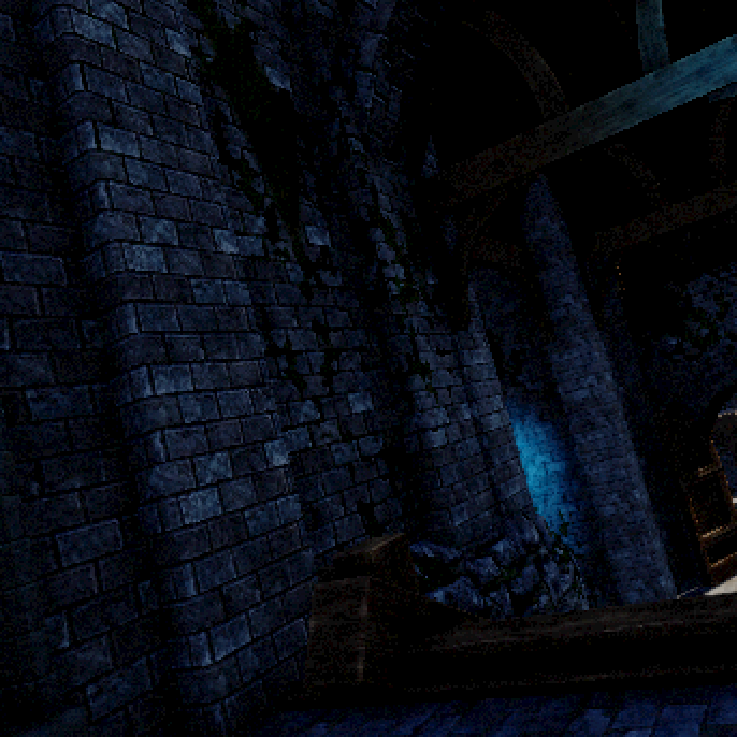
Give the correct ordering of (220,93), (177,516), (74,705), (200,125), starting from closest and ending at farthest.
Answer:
(74,705) → (177,516) → (200,125) → (220,93)

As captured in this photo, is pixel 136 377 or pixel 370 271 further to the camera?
pixel 370 271

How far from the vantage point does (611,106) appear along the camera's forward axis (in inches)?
247

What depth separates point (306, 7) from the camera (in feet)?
22.6

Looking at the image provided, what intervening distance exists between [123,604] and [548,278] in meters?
9.81

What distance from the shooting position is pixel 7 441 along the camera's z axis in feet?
11.0

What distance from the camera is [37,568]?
141 inches

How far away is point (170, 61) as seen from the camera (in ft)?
16.0

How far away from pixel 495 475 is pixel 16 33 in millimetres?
5495

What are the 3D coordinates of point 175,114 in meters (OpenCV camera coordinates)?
(-1.27, -1.72, 4.78)

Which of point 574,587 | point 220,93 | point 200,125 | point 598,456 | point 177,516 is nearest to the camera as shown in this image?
point 177,516

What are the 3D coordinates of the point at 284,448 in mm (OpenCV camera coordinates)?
(-535, 528, 4754)

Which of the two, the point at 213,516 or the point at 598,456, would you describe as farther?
the point at 598,456

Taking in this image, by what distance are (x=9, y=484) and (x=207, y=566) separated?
3.79 feet

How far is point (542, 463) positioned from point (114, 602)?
32.6 feet

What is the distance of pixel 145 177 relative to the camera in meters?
4.41

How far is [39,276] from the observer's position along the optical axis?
4.00 meters

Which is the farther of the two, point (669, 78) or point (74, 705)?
point (669, 78)

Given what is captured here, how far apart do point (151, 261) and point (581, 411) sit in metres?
9.23

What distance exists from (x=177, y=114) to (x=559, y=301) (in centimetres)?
861

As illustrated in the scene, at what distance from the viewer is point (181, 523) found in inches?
156

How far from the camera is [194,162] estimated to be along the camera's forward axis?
4.80 meters

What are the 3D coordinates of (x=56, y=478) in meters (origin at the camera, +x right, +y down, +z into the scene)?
(-1.57, 0.56, 3.77)
